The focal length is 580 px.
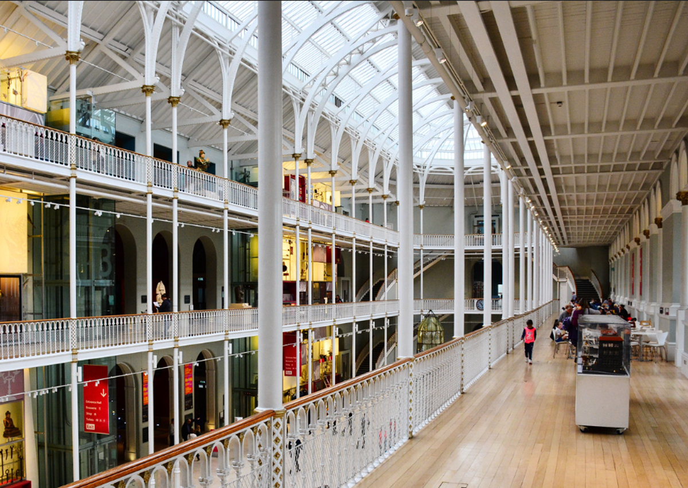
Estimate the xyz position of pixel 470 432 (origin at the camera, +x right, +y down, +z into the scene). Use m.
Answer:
(1.79, 2.66, 8.14)

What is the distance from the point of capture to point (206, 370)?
930 inches

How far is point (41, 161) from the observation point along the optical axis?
1298 cm

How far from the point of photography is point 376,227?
3172 cm

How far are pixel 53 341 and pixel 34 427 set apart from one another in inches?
176

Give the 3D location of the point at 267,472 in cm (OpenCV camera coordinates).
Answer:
(-62, 186, 469)

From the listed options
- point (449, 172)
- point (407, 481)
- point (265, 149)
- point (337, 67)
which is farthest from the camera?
point (449, 172)

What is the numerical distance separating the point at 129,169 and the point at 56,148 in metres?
2.31

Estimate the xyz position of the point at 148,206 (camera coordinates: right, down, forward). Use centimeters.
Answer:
(-527, -102, 1552)

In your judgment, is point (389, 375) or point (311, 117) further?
point (311, 117)

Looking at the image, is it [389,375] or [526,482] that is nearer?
[526,482]

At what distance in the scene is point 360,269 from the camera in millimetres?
41969

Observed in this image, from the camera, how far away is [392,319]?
38.9 meters

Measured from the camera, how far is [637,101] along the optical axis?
11.6 meters

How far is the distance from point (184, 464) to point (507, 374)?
440 inches

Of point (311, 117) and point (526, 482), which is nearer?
point (526, 482)

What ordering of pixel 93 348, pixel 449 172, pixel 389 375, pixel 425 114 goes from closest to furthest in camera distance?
1. pixel 389 375
2. pixel 93 348
3. pixel 425 114
4. pixel 449 172

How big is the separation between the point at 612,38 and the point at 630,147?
24.1ft

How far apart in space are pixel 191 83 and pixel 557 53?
13531mm

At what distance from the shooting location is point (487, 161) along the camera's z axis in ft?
51.1

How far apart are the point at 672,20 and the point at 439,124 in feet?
84.7

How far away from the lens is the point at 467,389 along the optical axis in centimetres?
1172

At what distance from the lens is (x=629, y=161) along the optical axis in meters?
16.0
